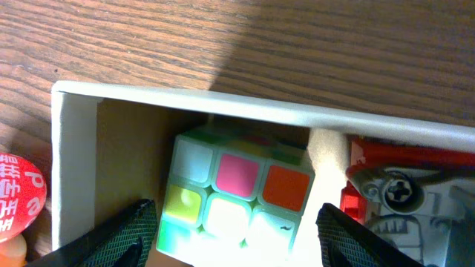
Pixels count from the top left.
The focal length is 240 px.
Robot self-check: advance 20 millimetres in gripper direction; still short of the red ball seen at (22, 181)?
Yes

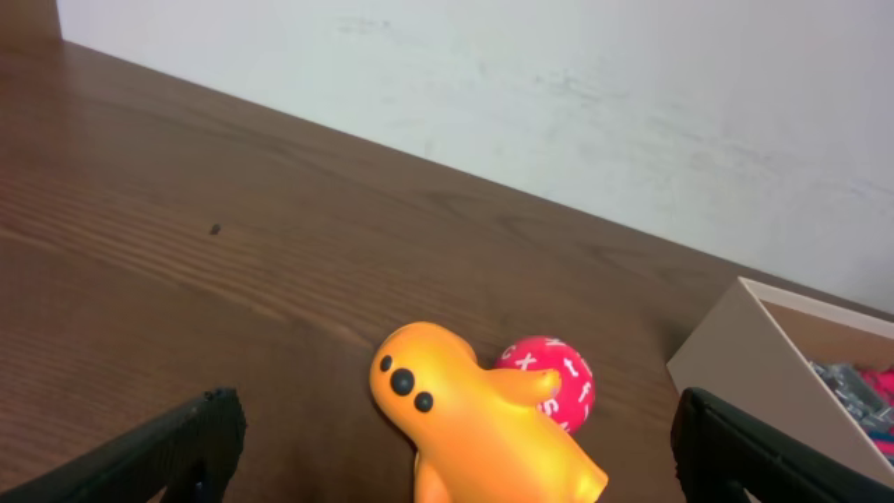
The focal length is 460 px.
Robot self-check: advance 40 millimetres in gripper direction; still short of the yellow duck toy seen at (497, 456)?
Yes

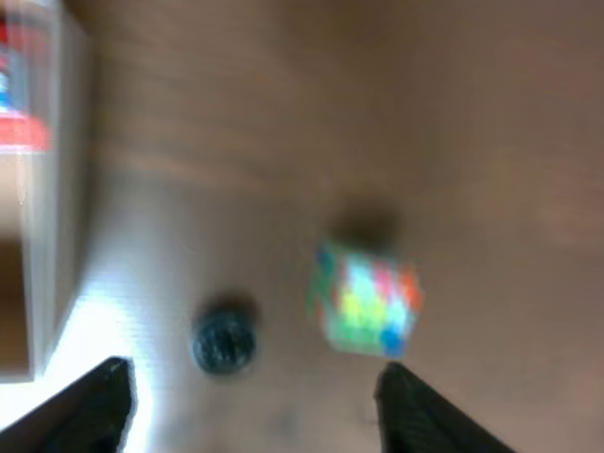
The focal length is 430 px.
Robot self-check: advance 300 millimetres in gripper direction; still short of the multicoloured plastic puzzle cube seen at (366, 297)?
No

